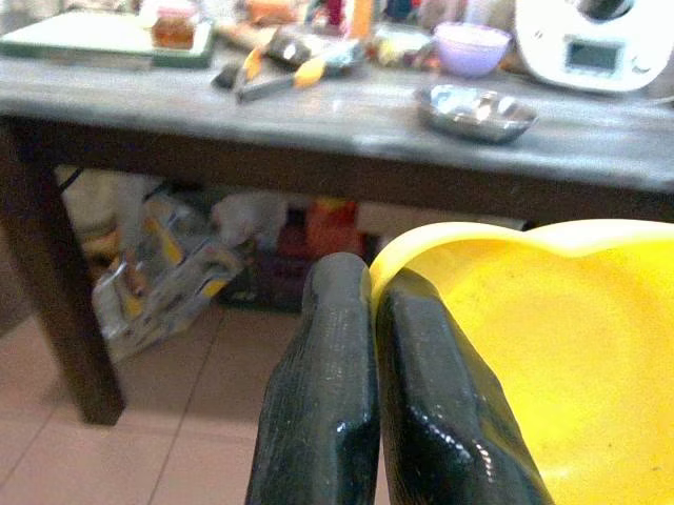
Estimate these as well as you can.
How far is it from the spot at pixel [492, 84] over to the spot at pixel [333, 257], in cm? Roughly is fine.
80 cm.
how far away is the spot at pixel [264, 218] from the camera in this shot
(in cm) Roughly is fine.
117 cm.
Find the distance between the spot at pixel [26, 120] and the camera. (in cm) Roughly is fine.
50 cm.
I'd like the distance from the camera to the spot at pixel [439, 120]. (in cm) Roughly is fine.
51 cm.
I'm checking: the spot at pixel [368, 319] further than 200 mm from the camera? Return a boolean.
False
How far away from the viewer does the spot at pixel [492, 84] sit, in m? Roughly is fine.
0.78 m.
